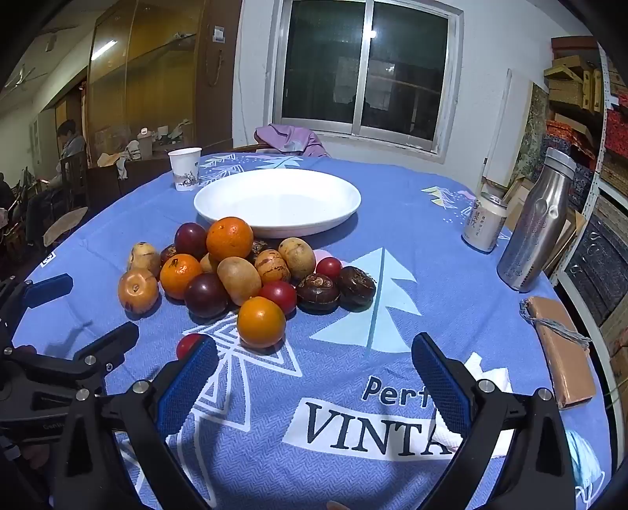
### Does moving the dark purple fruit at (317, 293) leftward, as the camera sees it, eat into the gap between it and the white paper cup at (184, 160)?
yes

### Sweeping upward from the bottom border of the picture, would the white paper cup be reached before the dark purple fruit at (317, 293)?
no

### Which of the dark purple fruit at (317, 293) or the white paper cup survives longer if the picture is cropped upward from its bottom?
the white paper cup

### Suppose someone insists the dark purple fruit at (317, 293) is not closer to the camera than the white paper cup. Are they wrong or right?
wrong

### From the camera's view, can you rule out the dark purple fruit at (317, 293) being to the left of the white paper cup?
yes

